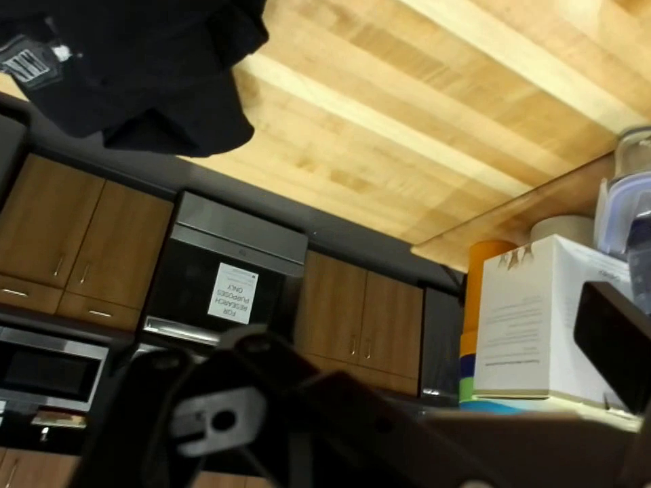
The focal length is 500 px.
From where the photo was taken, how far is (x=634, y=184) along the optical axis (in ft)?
1.269

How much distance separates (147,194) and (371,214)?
2.123 meters

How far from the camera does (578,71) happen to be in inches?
14.63

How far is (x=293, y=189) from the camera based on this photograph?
1.950ft

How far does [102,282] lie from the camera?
227.5cm

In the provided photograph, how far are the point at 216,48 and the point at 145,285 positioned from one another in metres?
2.135

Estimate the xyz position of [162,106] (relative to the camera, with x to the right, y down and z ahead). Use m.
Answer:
(-0.132, -0.112, 0.413)

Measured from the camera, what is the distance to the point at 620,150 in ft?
1.389

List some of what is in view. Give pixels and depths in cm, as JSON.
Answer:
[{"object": "black cloth", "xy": [142, 68], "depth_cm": 35.0}, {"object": "grey-white emblem", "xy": [26, 64], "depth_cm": 33.0}]

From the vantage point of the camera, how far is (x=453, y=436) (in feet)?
0.279

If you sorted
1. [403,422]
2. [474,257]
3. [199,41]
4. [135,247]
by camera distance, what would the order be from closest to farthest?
[403,422], [199,41], [474,257], [135,247]

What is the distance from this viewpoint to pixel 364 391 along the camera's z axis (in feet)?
0.298

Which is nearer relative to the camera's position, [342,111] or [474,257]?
[342,111]

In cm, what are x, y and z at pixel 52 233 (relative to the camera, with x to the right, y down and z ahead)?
(-119.9, -4.6, 226.4)

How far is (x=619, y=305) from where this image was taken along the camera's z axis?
0.135 m

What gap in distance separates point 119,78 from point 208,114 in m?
0.097

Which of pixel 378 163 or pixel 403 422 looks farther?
pixel 378 163

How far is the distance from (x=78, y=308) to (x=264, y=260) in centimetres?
86.5
